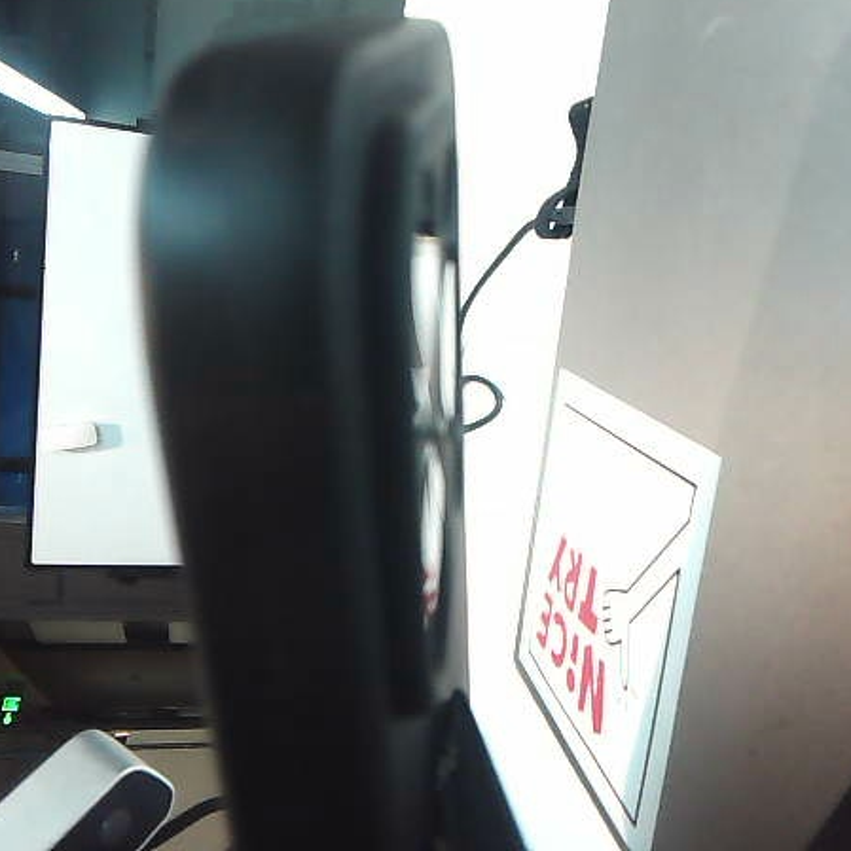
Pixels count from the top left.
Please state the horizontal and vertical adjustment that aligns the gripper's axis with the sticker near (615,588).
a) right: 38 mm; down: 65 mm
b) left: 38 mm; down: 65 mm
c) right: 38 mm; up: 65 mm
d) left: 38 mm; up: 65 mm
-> a) right: 38 mm; down: 65 mm
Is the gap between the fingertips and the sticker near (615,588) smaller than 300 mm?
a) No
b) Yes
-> b) Yes
